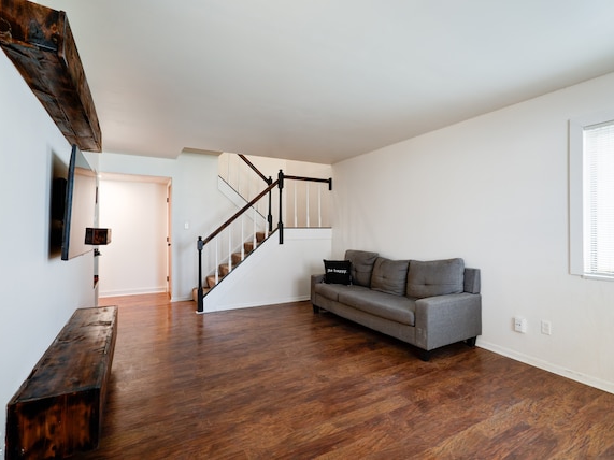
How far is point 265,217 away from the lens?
6.25 m

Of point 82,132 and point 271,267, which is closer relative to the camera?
point 82,132

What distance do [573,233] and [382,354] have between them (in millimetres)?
2000

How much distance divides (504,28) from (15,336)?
9.90ft

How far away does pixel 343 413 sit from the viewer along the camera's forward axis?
6.87 ft

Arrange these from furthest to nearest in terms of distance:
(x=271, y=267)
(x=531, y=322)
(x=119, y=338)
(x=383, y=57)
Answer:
(x=271, y=267) → (x=119, y=338) → (x=531, y=322) → (x=383, y=57)

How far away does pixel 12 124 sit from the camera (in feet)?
4.33

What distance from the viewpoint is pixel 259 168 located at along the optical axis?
6.84m

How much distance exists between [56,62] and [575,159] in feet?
11.6

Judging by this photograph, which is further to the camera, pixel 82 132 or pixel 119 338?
pixel 119 338

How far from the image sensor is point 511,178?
302 cm

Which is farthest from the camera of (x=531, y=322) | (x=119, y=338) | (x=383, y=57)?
(x=119, y=338)

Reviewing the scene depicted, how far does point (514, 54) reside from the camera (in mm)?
2120

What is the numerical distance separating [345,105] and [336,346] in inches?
97.7

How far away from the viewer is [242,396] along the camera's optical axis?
2.35 m

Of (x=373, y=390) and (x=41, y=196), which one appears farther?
(x=373, y=390)

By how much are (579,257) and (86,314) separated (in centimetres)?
421

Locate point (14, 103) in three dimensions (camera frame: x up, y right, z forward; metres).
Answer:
(0.54, -1.25, 1.35)

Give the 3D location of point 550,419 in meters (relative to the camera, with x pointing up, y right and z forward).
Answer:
(-1.25, 1.60, 2.01)

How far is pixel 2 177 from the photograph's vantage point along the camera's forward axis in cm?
122

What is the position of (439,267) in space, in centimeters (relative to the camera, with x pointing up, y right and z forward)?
(-42, 149, 346)

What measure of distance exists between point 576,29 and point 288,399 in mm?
3060

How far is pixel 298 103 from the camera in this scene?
9.83 feet
